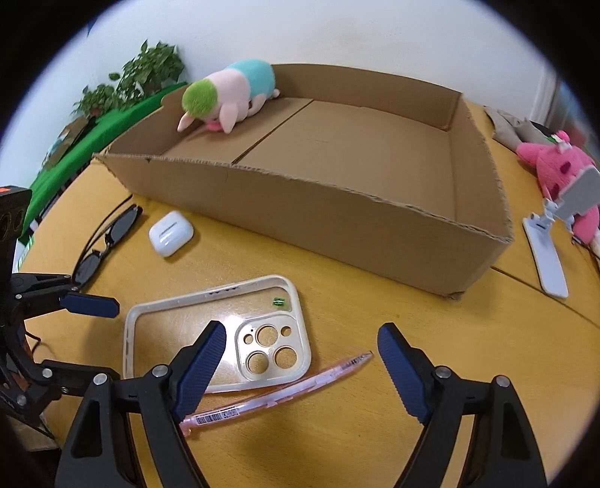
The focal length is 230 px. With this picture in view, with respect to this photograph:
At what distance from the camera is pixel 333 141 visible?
0.887 ft

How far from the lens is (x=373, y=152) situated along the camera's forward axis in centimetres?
25.4

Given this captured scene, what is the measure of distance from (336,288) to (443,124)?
36.2cm

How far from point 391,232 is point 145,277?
0.209 meters

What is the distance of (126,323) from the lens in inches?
6.07

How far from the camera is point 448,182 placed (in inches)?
8.73

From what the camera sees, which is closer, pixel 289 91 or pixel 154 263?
pixel 154 263

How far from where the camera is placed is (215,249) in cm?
19.3

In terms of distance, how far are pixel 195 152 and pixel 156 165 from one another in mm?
152

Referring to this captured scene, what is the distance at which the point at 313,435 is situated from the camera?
0.110 m

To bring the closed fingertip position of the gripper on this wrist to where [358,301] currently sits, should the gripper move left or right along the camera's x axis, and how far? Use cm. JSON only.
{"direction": "right", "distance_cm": 3.9}

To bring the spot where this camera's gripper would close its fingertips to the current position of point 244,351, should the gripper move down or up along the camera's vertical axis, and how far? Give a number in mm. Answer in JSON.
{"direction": "down", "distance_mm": 25}

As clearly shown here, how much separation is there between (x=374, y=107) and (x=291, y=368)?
16.50 inches

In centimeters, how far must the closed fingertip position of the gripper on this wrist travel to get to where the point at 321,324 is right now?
2.7

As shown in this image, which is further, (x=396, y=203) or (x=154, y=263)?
(x=154, y=263)

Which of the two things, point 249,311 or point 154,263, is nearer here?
point 249,311

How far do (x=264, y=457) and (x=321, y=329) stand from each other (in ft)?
0.317

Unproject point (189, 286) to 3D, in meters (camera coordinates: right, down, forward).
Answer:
(-0.093, 0.022, 0.174)

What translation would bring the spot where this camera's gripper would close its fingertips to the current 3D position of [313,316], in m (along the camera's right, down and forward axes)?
(0.007, 0.002, 0.026)

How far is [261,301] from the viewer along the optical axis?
0.535ft

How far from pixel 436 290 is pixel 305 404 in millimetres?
121

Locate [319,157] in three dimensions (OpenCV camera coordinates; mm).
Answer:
(20, -120, 251)

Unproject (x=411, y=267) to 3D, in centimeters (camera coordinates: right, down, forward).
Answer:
(7.1, 0.5, 13.8)

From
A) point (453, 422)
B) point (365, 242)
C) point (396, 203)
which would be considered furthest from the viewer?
point (365, 242)

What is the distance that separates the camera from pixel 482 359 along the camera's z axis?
120 millimetres

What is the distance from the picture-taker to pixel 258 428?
0.114m

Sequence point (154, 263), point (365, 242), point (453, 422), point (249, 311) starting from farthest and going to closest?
point (154, 263) → point (249, 311) → point (365, 242) → point (453, 422)
